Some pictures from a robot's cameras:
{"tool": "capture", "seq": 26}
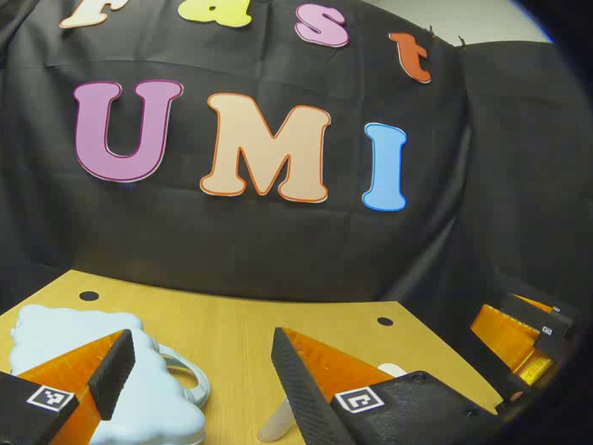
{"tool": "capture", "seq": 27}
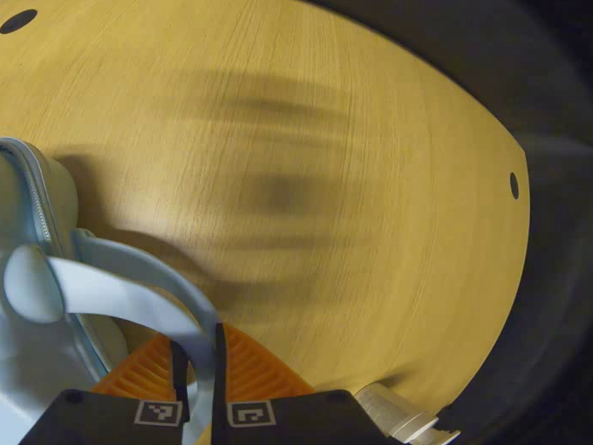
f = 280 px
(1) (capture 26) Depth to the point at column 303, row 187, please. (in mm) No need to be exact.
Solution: about 731 mm
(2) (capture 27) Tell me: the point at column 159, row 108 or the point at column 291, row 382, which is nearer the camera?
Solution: the point at column 291, row 382
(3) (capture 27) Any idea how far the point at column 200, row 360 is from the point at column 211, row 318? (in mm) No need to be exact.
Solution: about 33 mm
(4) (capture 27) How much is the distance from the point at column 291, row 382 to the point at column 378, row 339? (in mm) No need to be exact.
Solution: about 214 mm
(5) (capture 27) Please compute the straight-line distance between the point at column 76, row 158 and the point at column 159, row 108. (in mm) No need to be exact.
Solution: about 85 mm
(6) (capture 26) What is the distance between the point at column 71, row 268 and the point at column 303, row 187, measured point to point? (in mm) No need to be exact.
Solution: about 739 mm
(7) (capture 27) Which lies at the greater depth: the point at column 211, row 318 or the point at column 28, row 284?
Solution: the point at column 211, row 318
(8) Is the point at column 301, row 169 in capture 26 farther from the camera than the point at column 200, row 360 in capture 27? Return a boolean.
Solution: true
